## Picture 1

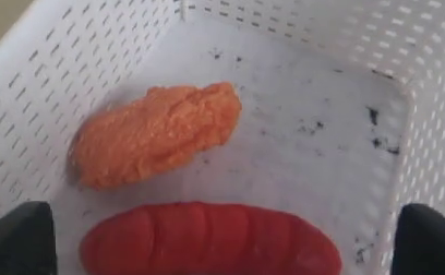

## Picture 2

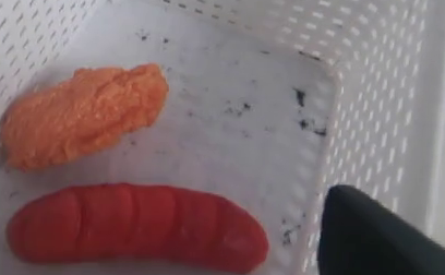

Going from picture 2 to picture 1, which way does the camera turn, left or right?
left

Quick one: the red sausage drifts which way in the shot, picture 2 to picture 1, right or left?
right

